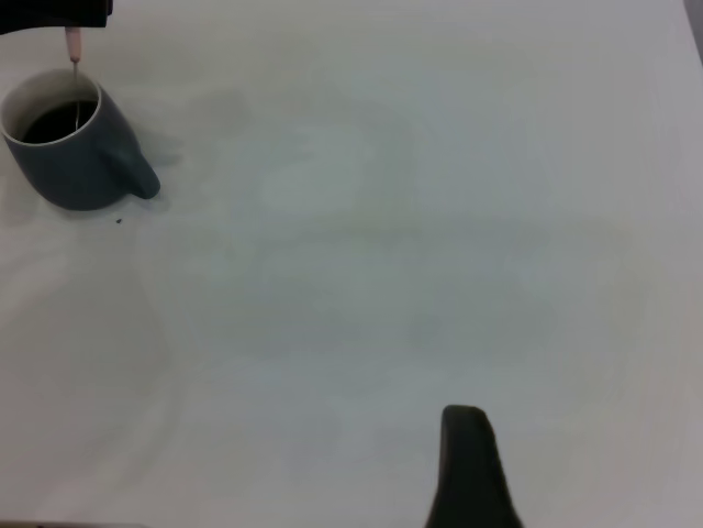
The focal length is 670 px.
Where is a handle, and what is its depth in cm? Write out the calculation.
Pixel: (127, 164)
Edges: (116, 146), (149, 198)
Apparent span = sqrt((149 - 116)^2 + (198 - 146)^2) = 62 px
Real span ≈ 4.8 cm
Depth = focal length * real span / apparent span = 670 * 4.8 / 62 = 51.9 cm
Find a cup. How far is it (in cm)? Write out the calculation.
Pixel: (84, 169)
Edges: (35, 76), (107, 205)
Apparent span = sqrt((107 - 35)^2 + (205 - 76)^2) = 148 px
Real span ≈ 10.5 cm
Depth = focal length * real span / apparent span = 670 * 10.5 / 148 = 47.5 cm
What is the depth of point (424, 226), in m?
0.504
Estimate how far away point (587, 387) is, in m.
0.441
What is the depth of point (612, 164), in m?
0.526
